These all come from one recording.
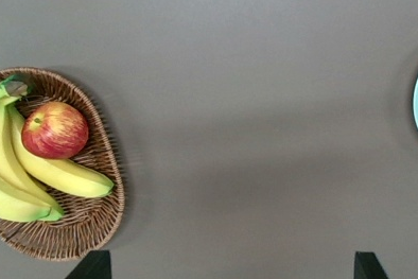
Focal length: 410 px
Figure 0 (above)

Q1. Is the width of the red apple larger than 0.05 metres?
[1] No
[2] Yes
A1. 2

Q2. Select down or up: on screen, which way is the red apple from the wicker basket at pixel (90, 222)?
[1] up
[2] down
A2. 1

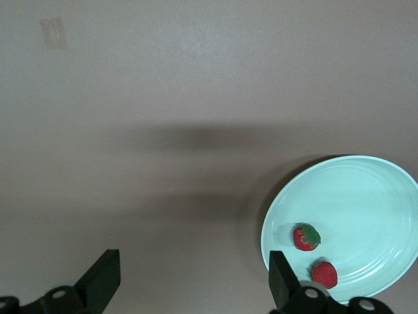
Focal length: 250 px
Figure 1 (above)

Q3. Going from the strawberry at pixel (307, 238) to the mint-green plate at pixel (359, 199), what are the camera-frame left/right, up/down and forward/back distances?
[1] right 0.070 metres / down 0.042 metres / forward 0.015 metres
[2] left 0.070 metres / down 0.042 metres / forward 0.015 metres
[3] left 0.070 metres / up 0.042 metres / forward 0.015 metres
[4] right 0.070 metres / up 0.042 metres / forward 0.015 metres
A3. 4

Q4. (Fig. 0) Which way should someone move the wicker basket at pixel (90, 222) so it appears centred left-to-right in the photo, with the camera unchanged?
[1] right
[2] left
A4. 1

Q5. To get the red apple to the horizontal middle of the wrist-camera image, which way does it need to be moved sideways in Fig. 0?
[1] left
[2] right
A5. 2

